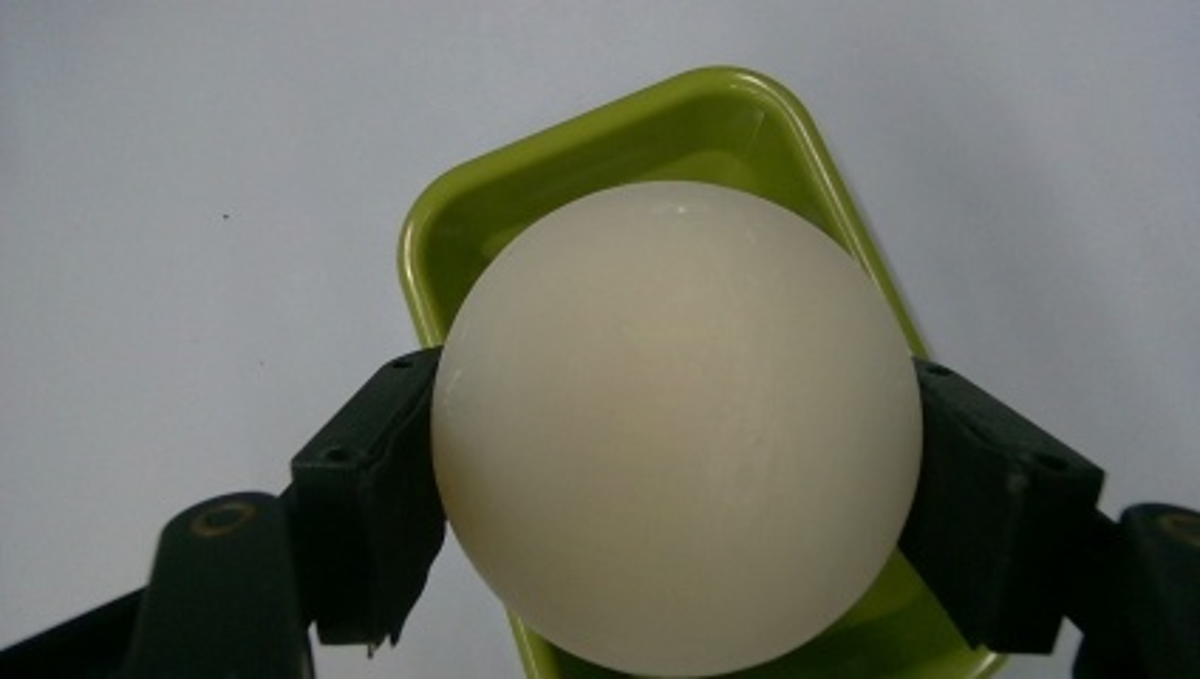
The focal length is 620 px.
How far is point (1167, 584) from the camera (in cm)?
5.5
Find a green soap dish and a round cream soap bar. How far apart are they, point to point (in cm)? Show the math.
Green soap dish: pixel (714, 128), depth ≈ 13.7 cm
Round cream soap bar: pixel (677, 403), depth ≈ 6.8 cm
Gap across the image ≈ 5.7 cm
Depth gap = 13.7 − 6.8 = 6.9 cm
Straight-line distance = √(gap across the image² + depth gap²) = √(5.7² + 6.9²) = 8.9 cm
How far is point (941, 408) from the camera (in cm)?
7.8
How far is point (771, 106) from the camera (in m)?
0.12
